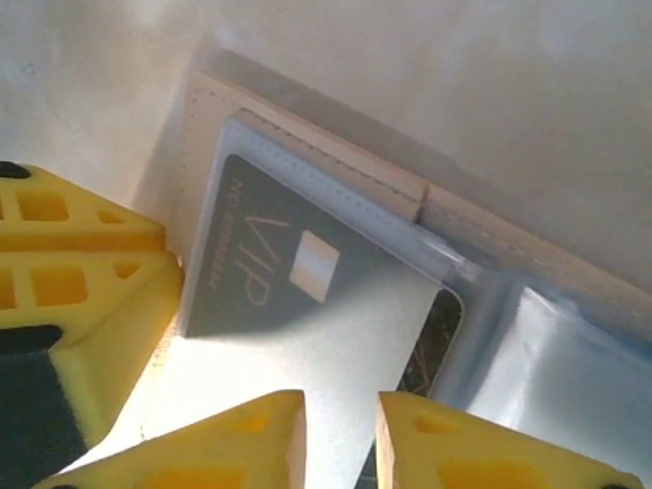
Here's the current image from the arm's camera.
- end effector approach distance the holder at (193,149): 0.063 meters
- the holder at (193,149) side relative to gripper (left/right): Left
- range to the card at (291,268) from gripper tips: 0.029 meters
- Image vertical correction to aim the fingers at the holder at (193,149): Up
